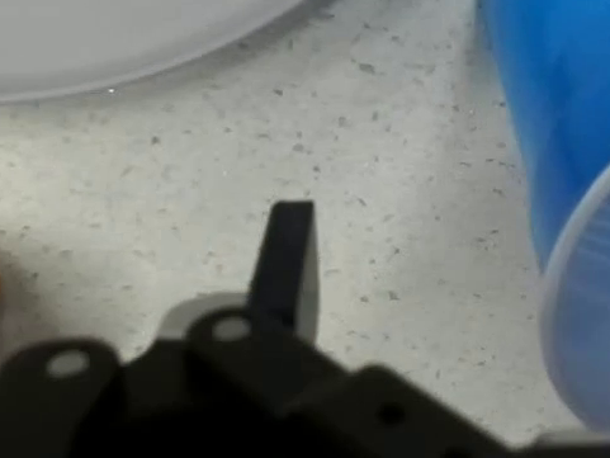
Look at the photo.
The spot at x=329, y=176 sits 27.4 centimetres from the camera.
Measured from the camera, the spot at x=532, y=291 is 30.8 centimetres away.
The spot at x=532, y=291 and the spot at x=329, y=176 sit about 8.5 centimetres from each other.
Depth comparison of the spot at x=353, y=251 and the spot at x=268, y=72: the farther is the spot at x=353, y=251.
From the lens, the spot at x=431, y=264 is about 29.8 centimetres away.
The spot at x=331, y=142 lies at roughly 26.7 centimetres from the camera.
